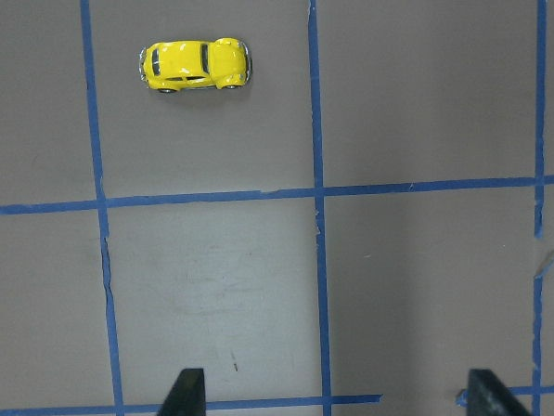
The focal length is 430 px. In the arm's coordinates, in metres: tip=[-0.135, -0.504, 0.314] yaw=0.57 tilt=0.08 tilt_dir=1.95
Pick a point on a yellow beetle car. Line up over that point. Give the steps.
Yellow beetle car: pixel (172, 67)
Going straight down, the gripper lands at: (309, 265)
Offset right in the picture ≈ -0.132 m
Offset up in the picture ≈ 0.205 m
Picture right, in the arm's axes = (cos(yaw), sin(yaw)) = (cos(0.57), sin(0.57)) = (0.842, 0.540)
Picture up, in the arm's axes = (-sin(yaw), cos(yaw)) = (-0.540, 0.842)
Move = offset right × picture right + offset up × picture up = -0.132 × (0.842, 0.540) + 0.205 × (-0.540, 0.842) = (-0.222, 0.101) m
Goal = tip + move = (-0.135, -0.504) + (-0.222, 0.101) = (-0.357, -0.403) m
Distance to move = √((-0.222)² + 0.101²) = 0.244 m
Lined up before the move (within 0.02 m)? 0.244 ≥ 0.02, so no
